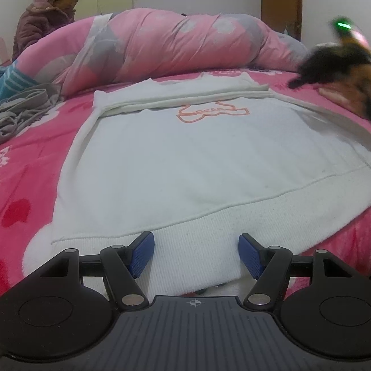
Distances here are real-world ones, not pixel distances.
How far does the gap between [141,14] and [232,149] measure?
2.270 ft

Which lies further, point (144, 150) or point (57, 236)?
point (144, 150)

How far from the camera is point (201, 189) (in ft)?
0.65

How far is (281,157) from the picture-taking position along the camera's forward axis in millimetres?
236

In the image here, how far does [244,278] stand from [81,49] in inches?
29.04

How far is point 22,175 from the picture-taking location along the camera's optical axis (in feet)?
0.79

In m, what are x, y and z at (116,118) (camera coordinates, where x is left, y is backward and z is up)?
(0.131, -0.375, 0.126)

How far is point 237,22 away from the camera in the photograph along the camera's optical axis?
2.193ft

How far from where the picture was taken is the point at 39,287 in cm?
5.9

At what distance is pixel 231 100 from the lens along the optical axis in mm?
422

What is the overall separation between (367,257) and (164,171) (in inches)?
9.55

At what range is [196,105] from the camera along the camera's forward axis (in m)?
0.41

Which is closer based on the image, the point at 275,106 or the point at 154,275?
the point at 154,275

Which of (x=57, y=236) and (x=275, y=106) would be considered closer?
(x=57, y=236)

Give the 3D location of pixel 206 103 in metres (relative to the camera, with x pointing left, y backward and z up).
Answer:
(-0.042, -0.416, 0.170)

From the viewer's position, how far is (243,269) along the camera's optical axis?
0.14 m

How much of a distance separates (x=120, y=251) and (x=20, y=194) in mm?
205
